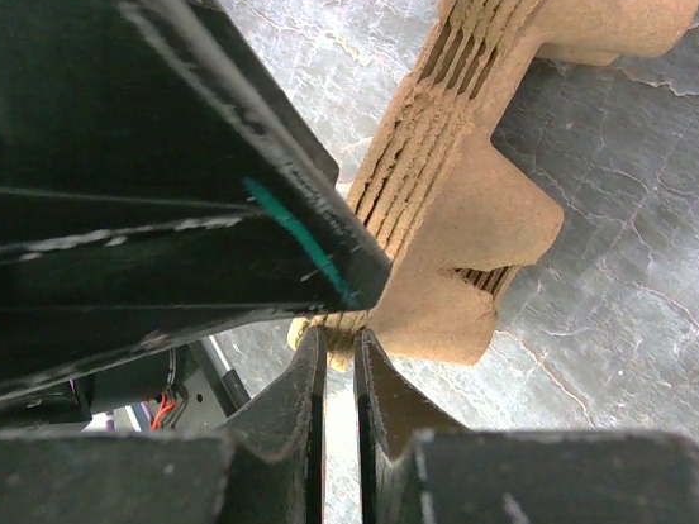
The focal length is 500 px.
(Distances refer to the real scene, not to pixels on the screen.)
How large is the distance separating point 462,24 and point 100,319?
4.81 inches

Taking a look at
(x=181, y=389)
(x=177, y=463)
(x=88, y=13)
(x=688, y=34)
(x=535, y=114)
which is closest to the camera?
(x=177, y=463)

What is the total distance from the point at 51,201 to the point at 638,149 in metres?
0.184

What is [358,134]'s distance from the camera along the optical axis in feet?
0.819

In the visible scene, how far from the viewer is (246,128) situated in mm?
71

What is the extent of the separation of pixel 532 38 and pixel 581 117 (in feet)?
0.185

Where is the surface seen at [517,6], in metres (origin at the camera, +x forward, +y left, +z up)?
(0.137, -0.046, 0.070)

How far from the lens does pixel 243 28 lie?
298mm

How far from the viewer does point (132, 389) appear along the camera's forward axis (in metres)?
0.305

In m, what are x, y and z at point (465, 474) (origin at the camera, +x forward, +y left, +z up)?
(0.032, -0.008, -0.014)

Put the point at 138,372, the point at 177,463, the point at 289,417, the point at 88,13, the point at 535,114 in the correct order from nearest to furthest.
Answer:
the point at 177,463, the point at 88,13, the point at 289,417, the point at 535,114, the point at 138,372

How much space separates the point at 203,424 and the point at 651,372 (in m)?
0.256

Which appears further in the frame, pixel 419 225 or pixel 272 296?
pixel 419 225

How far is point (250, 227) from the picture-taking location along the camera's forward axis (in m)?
0.084

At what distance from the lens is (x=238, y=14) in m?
0.300

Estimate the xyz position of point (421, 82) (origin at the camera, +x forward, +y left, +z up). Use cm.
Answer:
(14.7, -2.1, 5.3)

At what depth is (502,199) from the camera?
0.156 meters

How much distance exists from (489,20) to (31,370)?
0.137 metres

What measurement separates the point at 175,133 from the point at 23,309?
1.53 inches

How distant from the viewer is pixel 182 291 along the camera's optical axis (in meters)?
0.089

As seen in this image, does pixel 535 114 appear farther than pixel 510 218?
Yes

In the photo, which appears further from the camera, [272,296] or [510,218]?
[510,218]

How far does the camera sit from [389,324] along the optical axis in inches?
6.00
